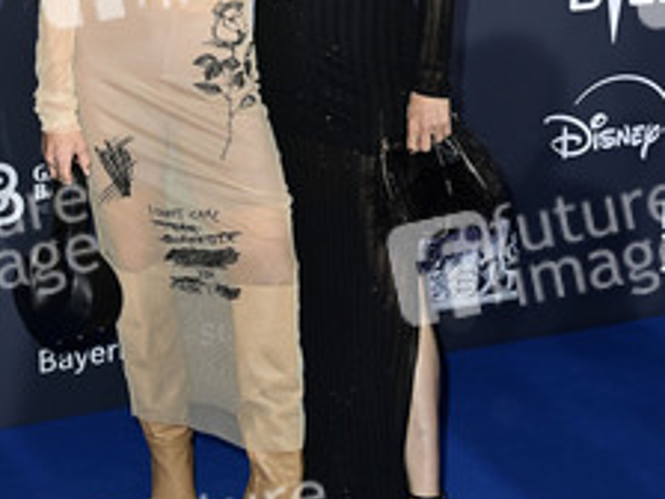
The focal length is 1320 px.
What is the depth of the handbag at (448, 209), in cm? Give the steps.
Edge pixels: (456, 120), (487, 305)
True size ≈ 32.2 cm
Size in pixels = sqrt((487 - 456)^2 + (305 - 120)^2) = 188 px
Distance from the camera = focal length * true size / size in pixels = 1320 * 32.2 / 188 = 226.1 cm
